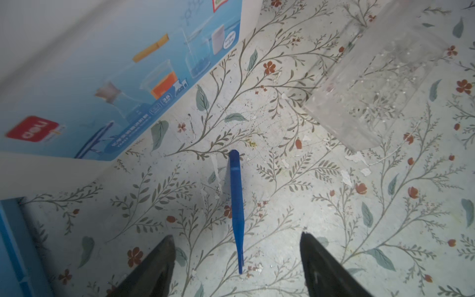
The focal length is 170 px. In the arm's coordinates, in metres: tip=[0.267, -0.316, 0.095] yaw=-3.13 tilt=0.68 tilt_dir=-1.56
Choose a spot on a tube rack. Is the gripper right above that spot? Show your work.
Tube rack: pixel (372, 85)
Where the gripper would land: (236, 220)
Error right in the picture ~ 0.166 m
Error up in the picture ~ 0.141 m
Picture right, in the arm's axes = (cos(yaw), sin(yaw)) = (cos(-3.13), sin(-3.13)) = (-1.000, -0.012)
Picture up, in the arm's axes = (-sin(yaw), cos(yaw)) = (0.012, -1.000)
Move = error right * picture right + error up * picture up = 0.166 * (-1.000, -0.012) + 0.141 * (0.012, -1.000) = (-0.164, -0.143) m
Target = tip + move = (0.267, -0.316) + (-0.164, -0.143) = (0.103, -0.459) m
Distance to move = sqrt((-0.164)**2 + (-0.143)**2) = 0.218 m
Lined up (within 0.02 m)? 0.218 >= 0.02, so no
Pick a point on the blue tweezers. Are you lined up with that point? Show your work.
Blue tweezers: pixel (236, 205)
Where the gripper would land: (236, 220)
Error right in the picture ~ 0.001 m
Error up in the picture ~ 0.013 m
Picture right, in the arm's axes = (cos(yaw), sin(yaw)) = (cos(-3.13), sin(-3.13)) = (-1.000, -0.012)
Picture up, in the arm's axes = (-sin(yaw), cos(yaw)) = (0.012, -1.000)
Move = error right * picture right + error up * picture up = 0.001 * (-1.000, -0.012) + 0.013 * (0.012, -1.000) = (-0.001, -0.013) m
Target = tip + move = (0.267, -0.316) + (-0.001, -0.013) = (0.266, -0.329) m
Distance to move = sqrt((-0.001)**2 + (-0.013)**2) = 0.013 m
Lined up (within 0.02 m)? 0.013 < 0.02, so yes
